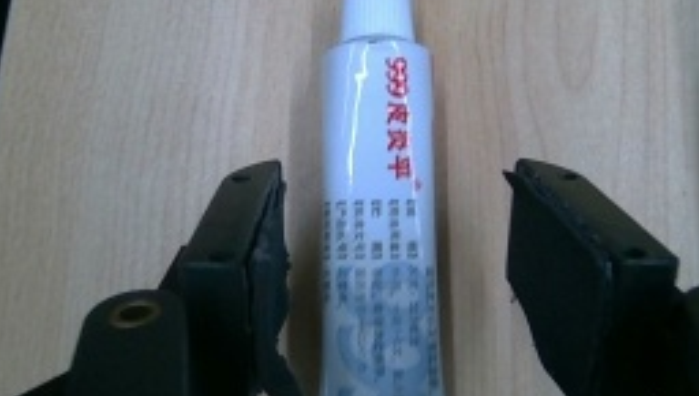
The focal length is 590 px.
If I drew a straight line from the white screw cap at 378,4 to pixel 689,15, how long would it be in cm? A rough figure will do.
7cm.
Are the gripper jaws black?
Yes, both are black.
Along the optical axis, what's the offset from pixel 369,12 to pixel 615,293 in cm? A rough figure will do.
-4cm.
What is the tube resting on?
The tube is lying on a light wood-grain surface.
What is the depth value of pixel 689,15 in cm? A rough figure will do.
13cm.
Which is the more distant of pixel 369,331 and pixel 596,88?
Pixel 596,88.
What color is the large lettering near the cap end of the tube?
Red
